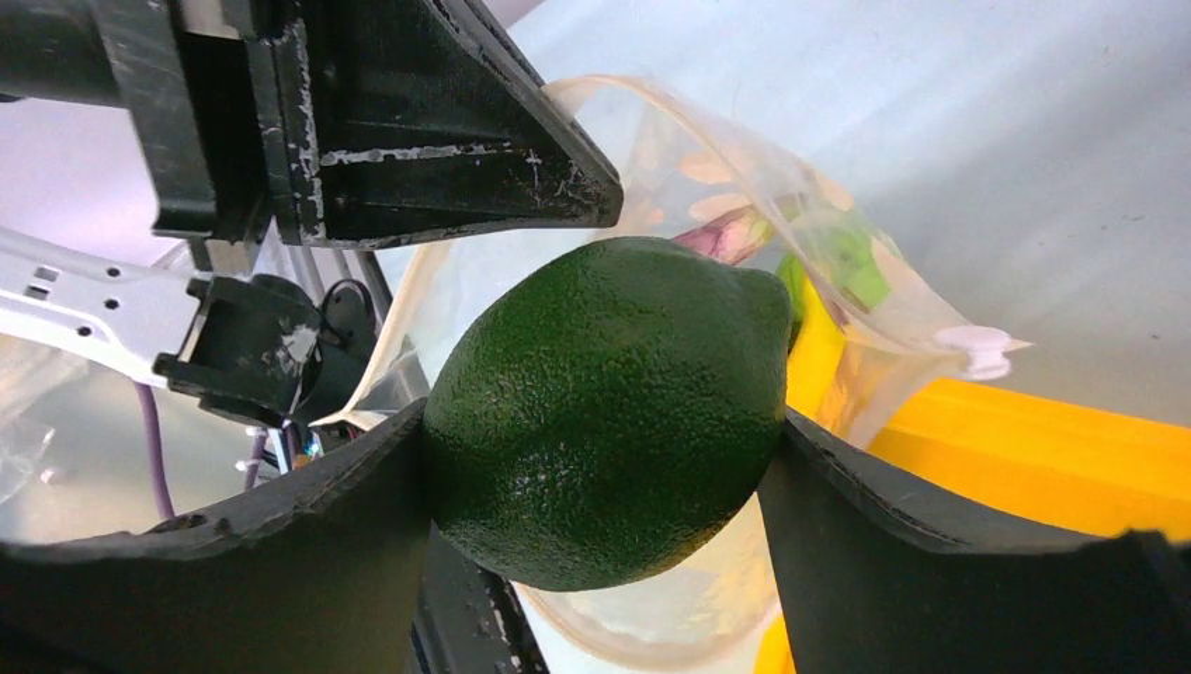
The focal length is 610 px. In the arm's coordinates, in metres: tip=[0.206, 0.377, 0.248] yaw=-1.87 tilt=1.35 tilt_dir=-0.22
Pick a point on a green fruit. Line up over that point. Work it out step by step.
Green fruit: pixel (606, 407)
Going straight down, the gripper lands at: (598, 408)
Offset right in the picture ≈ 0.019 m
Offset up in the picture ≈ -0.016 m
Picture right, in the arm's axes = (cos(yaw), sin(yaw)) = (cos(-1.87), sin(-1.87)) = (-0.295, -0.956)
Picture up, in the arm's axes = (-sin(yaw), cos(yaw)) = (0.956, -0.295)
Move = offset right × picture right + offset up × picture up = 0.019 × (-0.295, -0.956) + (-0.016) × (0.956, -0.295) = (-0.021, -0.013) m
New position = tip + move = (0.206, 0.377) + (-0.021, -0.013) = (0.185, 0.364) m
Distance to move = √((-0.021)² + (-0.013)²) = 0.025 m
Lined up before moving (within 0.02 m)? 0.025 ≥ 0.02, so no
